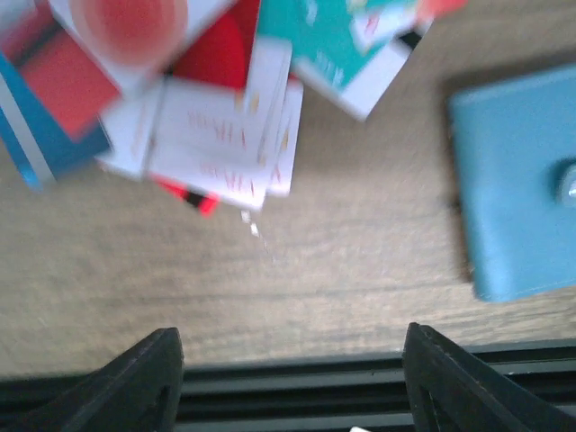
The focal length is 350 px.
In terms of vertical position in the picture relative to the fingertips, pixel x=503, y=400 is further down.
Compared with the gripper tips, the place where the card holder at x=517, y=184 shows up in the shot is higher.
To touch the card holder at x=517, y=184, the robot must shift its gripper 107 mm right, 16 mm up and 86 mm forward.
